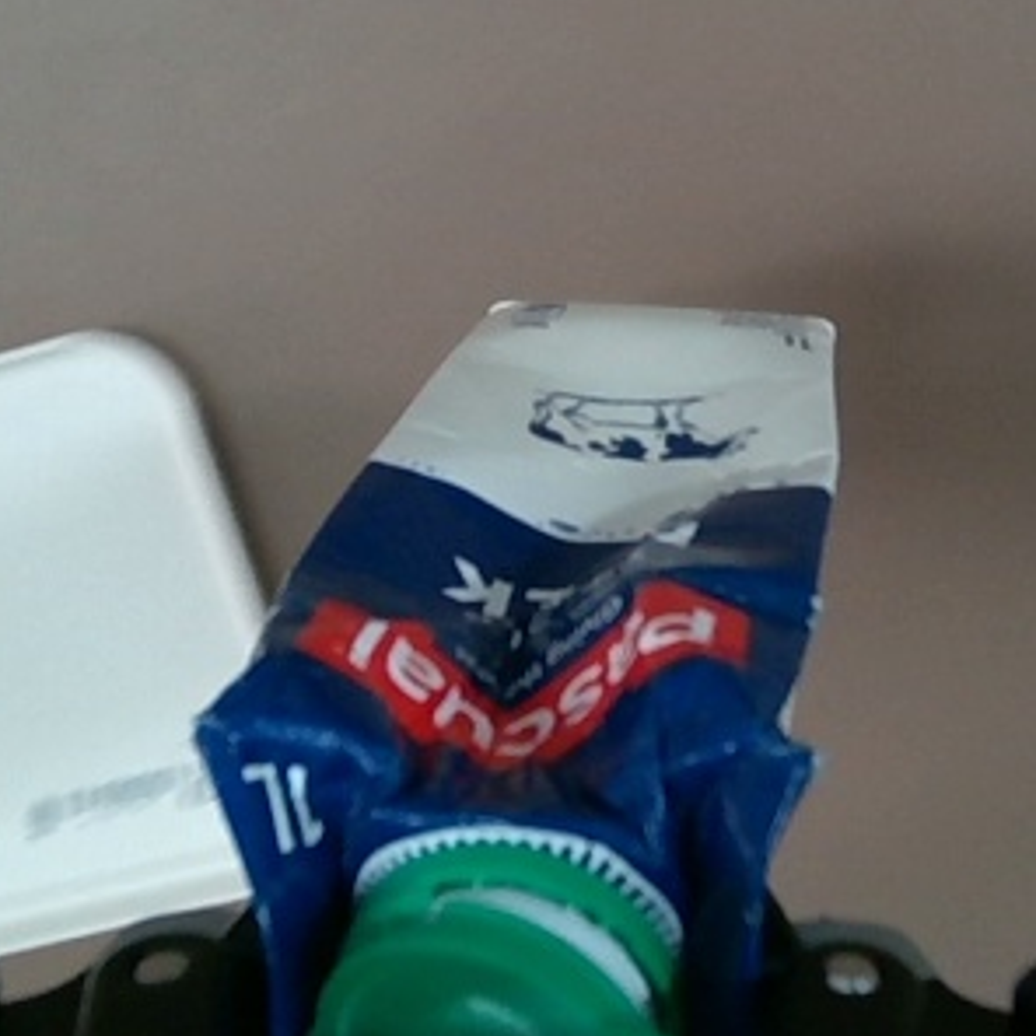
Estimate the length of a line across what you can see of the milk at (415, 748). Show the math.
Real span ≈ 5.9 cm
Opposite edges: (197, 731), (811, 780)
Span in pixels = √((811 − 197)² + (780 − 731)²) = 616 px
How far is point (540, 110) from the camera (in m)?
0.451
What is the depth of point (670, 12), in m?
0.444
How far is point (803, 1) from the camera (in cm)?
44.2
